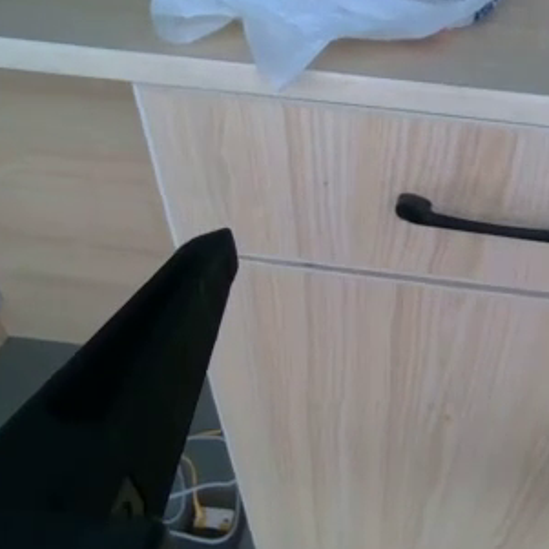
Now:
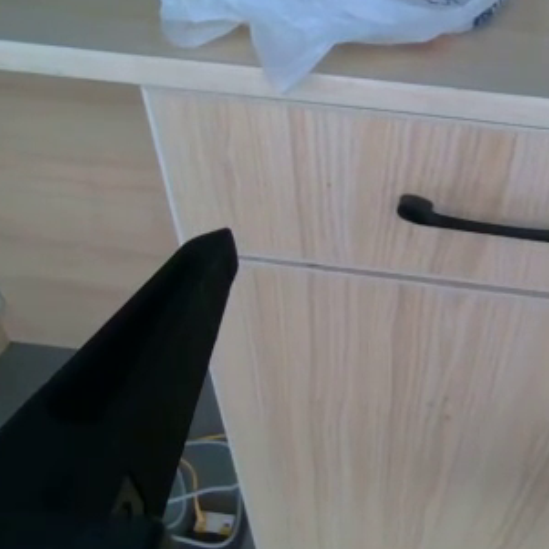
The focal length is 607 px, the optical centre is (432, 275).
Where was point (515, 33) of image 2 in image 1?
[516, 28]
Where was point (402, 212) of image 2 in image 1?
[400, 211]
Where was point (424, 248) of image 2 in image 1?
[422, 248]
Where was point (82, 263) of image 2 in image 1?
[80, 258]
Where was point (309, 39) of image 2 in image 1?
[304, 35]
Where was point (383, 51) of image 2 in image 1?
[381, 47]
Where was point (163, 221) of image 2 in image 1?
[158, 218]
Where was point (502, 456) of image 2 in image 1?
[502, 456]
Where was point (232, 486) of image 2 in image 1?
[230, 482]
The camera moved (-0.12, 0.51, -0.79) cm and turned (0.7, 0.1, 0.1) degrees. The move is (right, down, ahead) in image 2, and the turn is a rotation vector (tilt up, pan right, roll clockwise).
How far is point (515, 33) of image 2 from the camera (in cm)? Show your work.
Match in image 1: (516, 28)
Lens distortion: small
With the camera's turn undone = (516, 28) rotated by (-0.7, -0.1, -0.1) degrees = (514, 37)
Parallax in y = 37 - 33 = 4 px, too small to triangulate
Depth by eye ≈ 42.5 cm
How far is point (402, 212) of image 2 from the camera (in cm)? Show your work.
Match in image 1: (400, 211)
Lens distortion: small
With the camera's turn undone = (400, 211) rotated by (-0.7, -0.1, -0.1) degrees = (399, 219)
Parallax in y = 219 - 212 = 7 px, too small to triangulate
Depth by eye ≈ 40.7 cm
